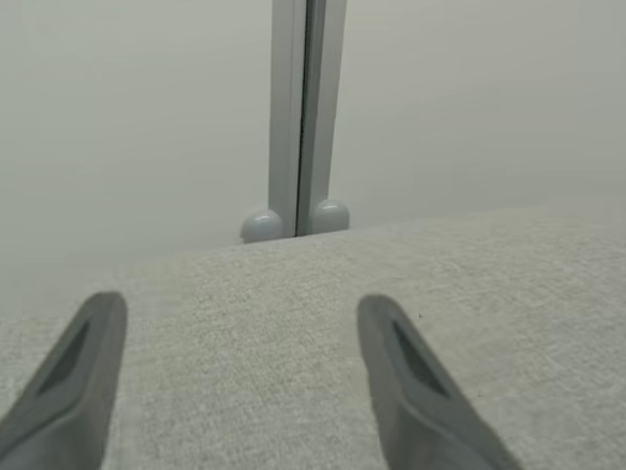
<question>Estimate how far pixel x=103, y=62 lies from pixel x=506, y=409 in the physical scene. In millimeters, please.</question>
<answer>I'd say 408 millimeters.</answer>
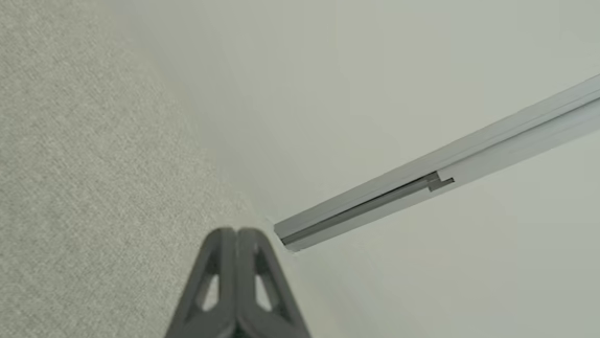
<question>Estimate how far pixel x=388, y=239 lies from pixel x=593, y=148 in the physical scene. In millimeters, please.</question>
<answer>I'd say 292 millimeters.</answer>
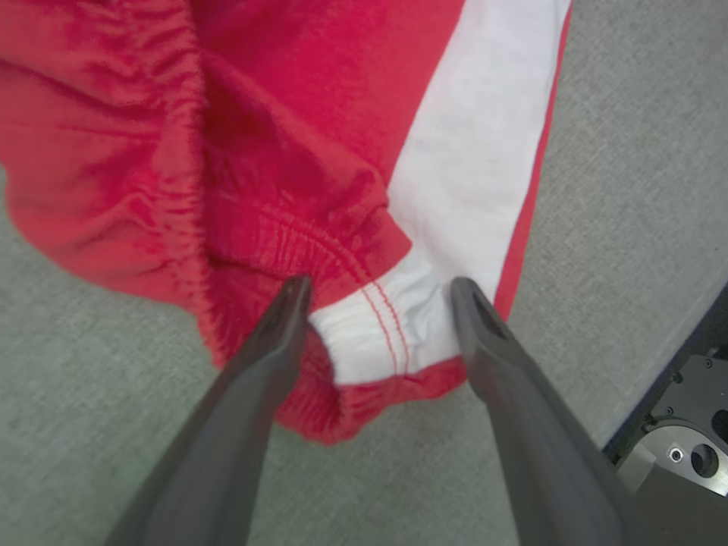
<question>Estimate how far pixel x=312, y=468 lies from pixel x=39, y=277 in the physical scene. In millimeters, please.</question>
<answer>I'd say 90 millimeters.</answer>
